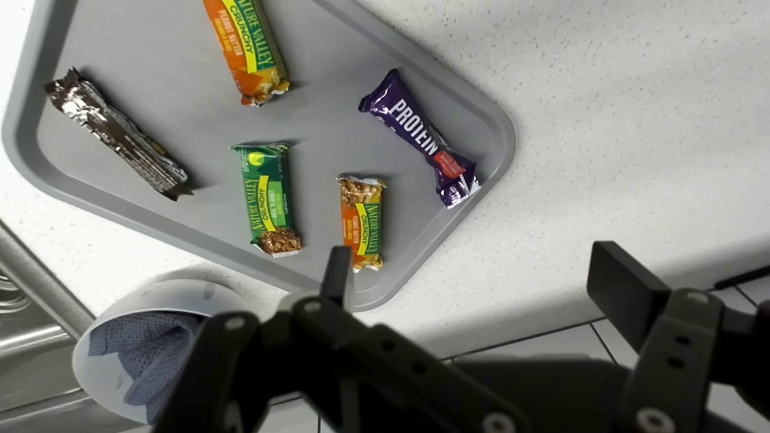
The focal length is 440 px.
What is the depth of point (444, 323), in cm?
60.1
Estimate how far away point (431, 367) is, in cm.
8.3
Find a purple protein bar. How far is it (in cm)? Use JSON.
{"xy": [415, 132], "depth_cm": 40.3}
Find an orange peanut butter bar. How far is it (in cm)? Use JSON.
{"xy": [363, 220], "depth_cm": 45.6}
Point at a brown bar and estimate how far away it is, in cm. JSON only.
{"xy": [117, 136], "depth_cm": 37.8}
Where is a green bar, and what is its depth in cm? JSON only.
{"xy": [267, 195], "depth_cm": 43.2}
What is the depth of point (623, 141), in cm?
46.9
